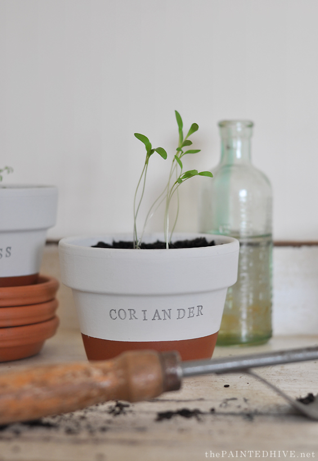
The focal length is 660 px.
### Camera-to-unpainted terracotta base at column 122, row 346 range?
16.7 inches

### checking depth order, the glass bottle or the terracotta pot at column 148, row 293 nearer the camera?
the terracotta pot

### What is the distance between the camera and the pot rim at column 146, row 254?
16.0 inches

